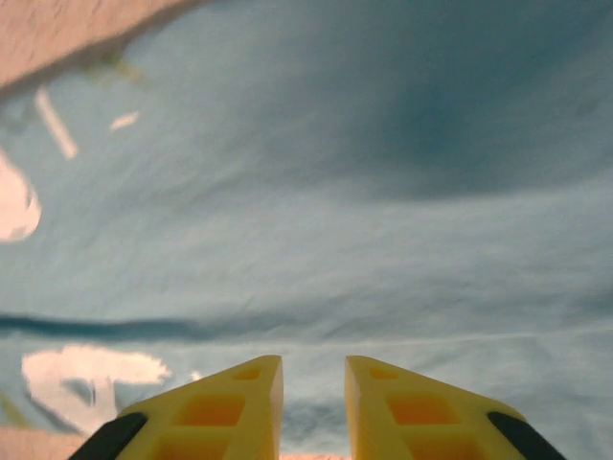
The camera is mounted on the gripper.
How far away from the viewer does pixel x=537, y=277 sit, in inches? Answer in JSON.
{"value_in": 4.9}

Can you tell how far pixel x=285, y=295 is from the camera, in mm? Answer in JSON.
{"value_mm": 160}

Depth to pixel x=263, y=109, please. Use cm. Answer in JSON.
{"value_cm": 13.2}

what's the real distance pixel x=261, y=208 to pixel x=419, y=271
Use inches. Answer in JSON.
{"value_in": 2.5}

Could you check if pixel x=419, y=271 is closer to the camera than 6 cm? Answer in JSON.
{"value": false}

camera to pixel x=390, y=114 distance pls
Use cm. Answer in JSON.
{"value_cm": 12.0}

